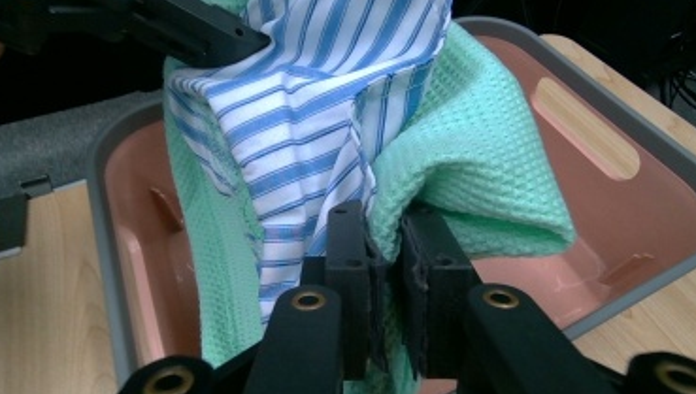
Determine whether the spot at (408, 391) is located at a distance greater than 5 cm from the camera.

Yes.

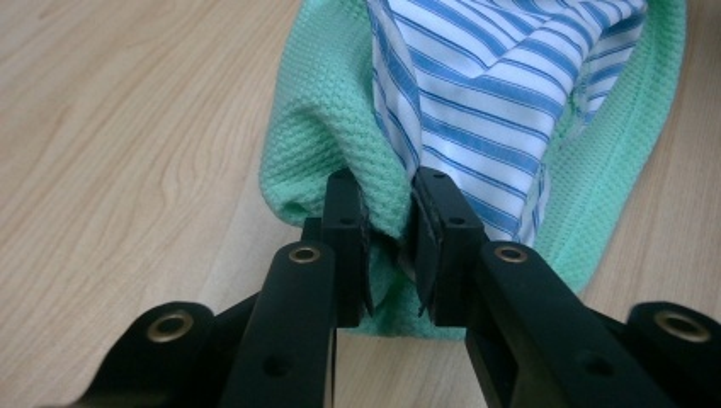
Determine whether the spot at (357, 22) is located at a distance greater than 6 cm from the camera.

Yes.

